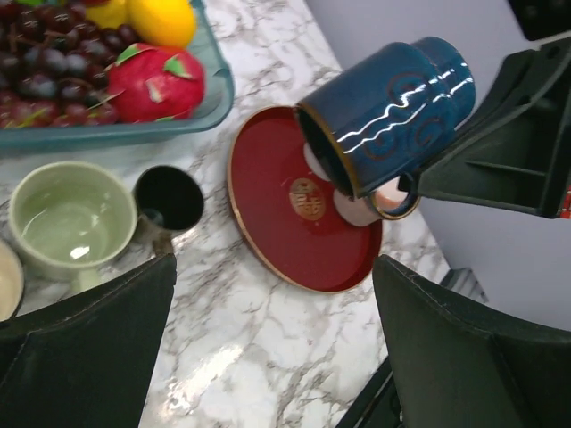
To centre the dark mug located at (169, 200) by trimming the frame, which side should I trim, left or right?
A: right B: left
A
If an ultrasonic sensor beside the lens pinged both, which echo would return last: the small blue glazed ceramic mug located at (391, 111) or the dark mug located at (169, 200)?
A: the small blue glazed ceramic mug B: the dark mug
B
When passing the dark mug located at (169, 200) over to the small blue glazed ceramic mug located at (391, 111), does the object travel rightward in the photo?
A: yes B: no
A
